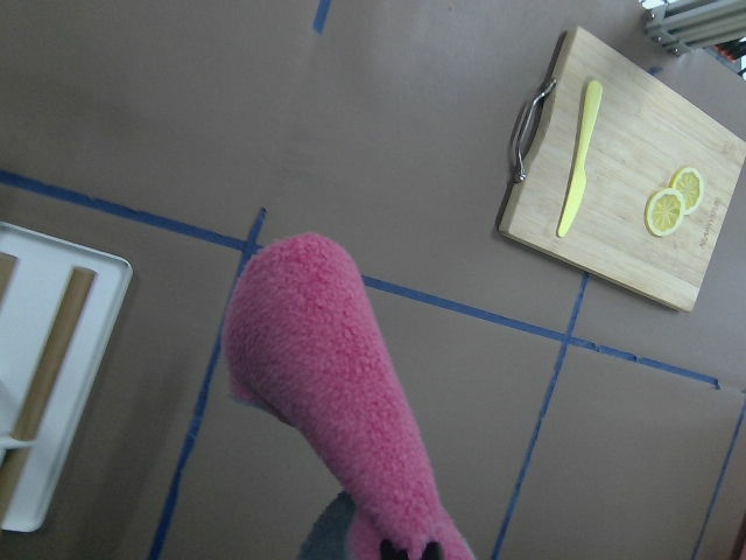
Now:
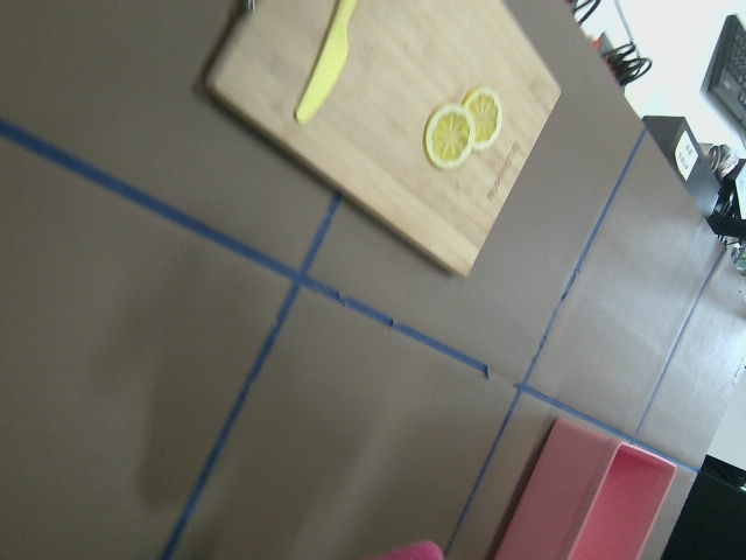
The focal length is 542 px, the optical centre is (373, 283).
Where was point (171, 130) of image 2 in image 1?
[483, 263]
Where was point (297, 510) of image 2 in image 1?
[583, 508]
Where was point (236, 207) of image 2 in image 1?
[523, 301]
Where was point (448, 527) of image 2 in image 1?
[700, 517]
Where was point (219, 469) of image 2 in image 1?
[529, 481]
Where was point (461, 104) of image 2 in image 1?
[669, 186]
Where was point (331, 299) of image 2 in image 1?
[590, 349]
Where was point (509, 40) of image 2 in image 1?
[701, 124]
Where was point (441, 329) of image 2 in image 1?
[674, 356]
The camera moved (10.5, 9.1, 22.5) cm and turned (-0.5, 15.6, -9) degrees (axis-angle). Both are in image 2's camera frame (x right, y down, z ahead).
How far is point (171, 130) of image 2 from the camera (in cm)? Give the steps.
In image 1: (483, 263)
Lens distortion: small
Without the rotation = (483, 263) rotated by (0.5, -15.6, 9) degrees = (337, 264)
Disparity in x = 337 - 171 = 166 px
Pixels from centre = 337 - 373 = -36 px
Depth = (focal length * move right - pixels from centre * move ahead) / disparity = (542 * 10.5 - (-36) * 22.5) / 166 = (5691 - (-810)) / 166 = 6501 / 166 = 39.2 cm
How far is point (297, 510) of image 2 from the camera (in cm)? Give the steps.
In image 1: (583, 508)
Lens distortion: small
Without the rotation = (583, 508) rotated by (0.5, -15.6, 9) degrees = (392, 507)
Disparity in x = 392 - 297 = 95 px
Pixels from centre = 392 - 373 = 19 px
Depth = (focal length * move right - pixels from centre * move ahead) / disparity = (542 * 10.5 - 19 * 22.5) / 95 = (5691 - 427.5) / 95 = 5263.5 / 95 = 55.4 cm
